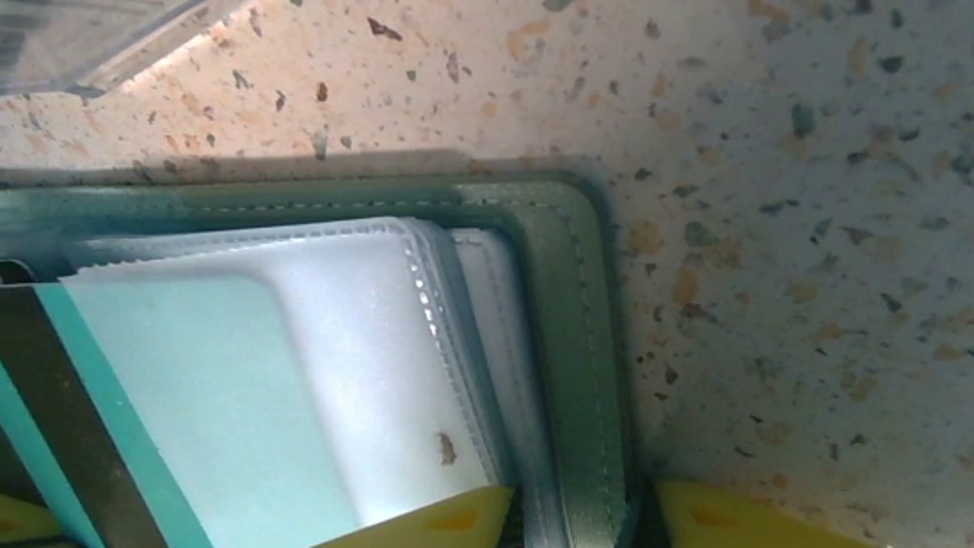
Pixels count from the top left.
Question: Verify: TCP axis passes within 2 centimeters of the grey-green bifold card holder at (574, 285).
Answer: No

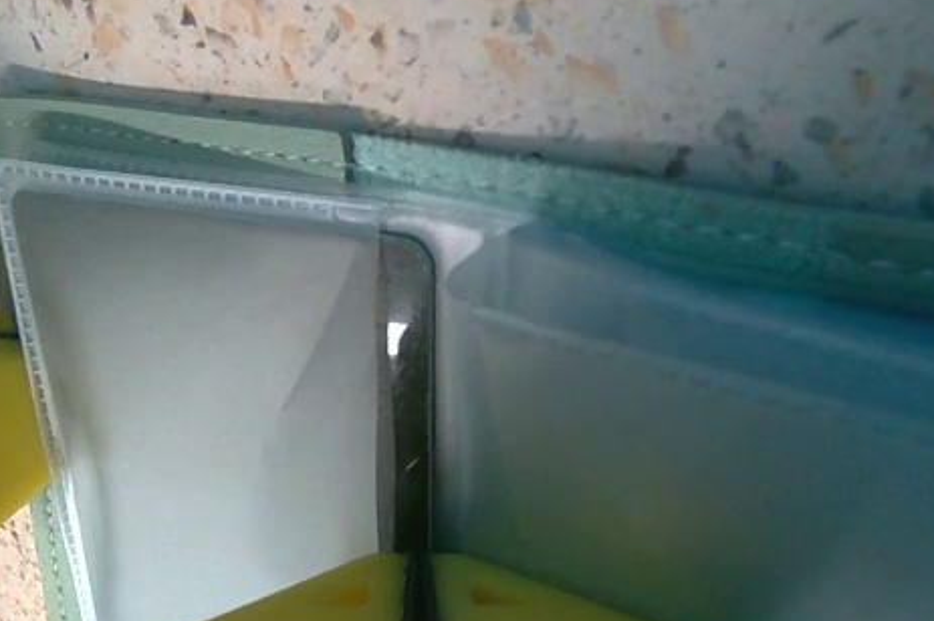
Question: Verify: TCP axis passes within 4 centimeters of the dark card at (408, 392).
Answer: Yes

